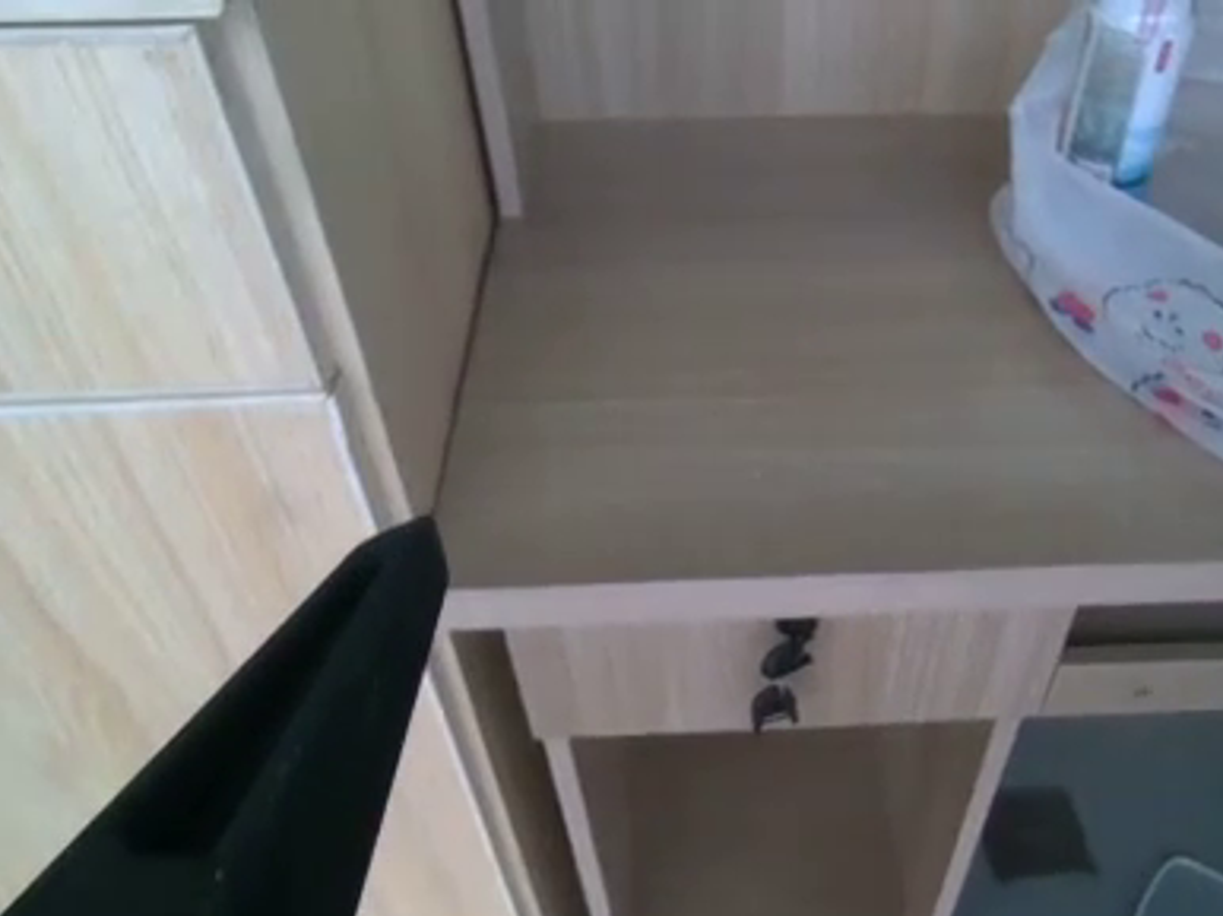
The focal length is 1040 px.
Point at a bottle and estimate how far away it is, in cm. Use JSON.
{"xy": [1151, 68], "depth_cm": 53.5}
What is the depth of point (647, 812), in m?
1.005
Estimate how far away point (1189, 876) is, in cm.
109.3
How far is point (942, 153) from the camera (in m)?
0.717
